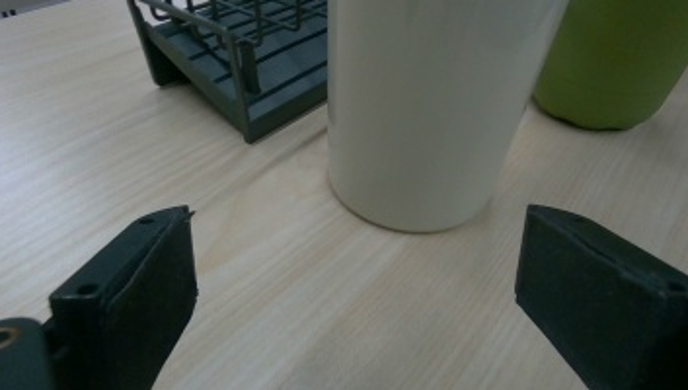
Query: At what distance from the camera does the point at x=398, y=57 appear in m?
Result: 0.133m.
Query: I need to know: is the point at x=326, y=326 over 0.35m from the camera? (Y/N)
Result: N.
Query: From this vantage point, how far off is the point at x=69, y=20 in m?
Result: 0.347m.
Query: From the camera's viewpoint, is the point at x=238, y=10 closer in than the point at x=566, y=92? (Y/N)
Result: N.
